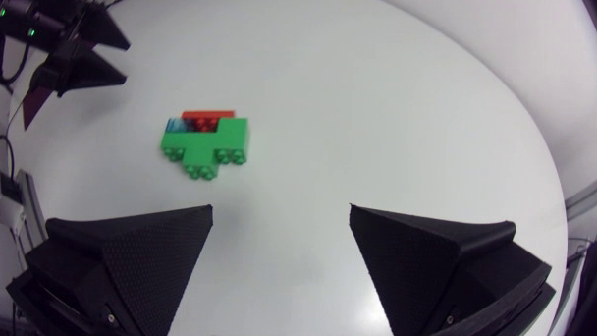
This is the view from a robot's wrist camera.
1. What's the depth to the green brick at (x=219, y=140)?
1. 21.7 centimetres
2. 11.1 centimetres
1
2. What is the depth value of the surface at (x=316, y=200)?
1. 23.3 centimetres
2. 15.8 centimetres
1
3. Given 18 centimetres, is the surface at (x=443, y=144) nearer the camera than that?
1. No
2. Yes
1
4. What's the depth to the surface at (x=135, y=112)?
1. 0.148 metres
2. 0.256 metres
2
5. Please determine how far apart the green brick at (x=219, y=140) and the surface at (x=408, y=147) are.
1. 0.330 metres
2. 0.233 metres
2
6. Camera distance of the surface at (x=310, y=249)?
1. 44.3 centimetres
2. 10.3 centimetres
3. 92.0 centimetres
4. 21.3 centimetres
4
